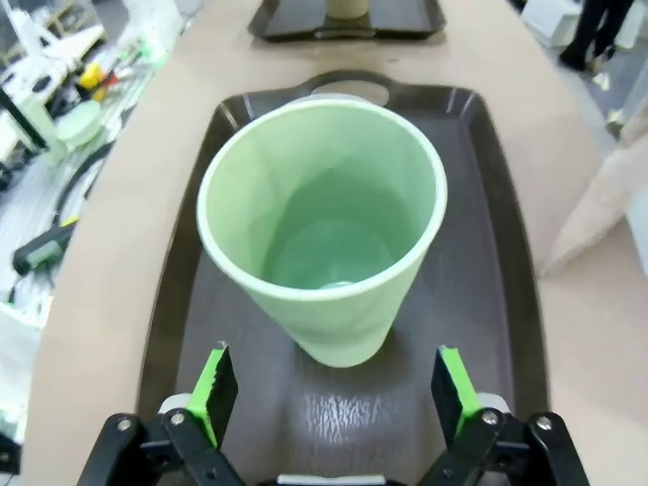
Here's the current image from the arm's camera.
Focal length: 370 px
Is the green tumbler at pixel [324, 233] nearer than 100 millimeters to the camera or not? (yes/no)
No.
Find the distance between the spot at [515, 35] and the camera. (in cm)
Approximately 44.9 centimeters.
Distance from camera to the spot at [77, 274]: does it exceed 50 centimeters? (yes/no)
No.
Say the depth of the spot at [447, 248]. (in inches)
Approximately 11.2 inches.
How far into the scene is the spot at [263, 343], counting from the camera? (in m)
Approximately 0.263 meters.
